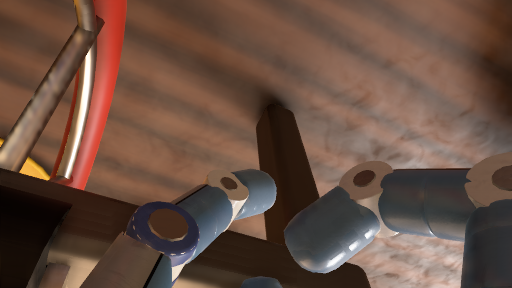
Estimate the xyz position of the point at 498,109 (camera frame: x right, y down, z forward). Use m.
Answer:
(0.284, -0.040, 0.375)

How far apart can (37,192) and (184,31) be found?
0.216 meters

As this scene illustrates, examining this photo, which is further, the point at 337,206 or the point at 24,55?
the point at 24,55

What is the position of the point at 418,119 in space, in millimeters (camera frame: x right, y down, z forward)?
(192, -29, 377)

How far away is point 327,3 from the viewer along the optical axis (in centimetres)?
30.1

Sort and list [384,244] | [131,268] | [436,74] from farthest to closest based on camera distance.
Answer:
[384,244] > [436,74] > [131,268]

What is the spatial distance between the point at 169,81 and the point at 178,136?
0.068 meters

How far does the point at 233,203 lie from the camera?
106mm

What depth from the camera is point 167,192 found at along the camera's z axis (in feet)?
1.378

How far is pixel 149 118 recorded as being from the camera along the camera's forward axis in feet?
1.176

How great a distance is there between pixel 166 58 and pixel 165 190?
0.583 ft

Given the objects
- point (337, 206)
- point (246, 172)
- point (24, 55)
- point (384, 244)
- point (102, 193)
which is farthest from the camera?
point (384, 244)

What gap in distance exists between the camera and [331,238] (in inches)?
3.38

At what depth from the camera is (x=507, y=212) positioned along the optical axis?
0.060 metres

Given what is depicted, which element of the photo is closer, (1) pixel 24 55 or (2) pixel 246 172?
(2) pixel 246 172

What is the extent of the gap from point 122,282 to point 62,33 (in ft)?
1.042

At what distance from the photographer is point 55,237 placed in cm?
12.7

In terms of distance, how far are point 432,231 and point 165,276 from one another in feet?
0.207

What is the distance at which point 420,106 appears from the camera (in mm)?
367

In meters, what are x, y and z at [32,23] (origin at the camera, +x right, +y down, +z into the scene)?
(-0.208, -0.112, 0.298)

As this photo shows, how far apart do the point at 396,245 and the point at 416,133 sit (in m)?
0.210

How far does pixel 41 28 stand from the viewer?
0.301 meters

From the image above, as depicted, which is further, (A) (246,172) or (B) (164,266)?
(A) (246,172)
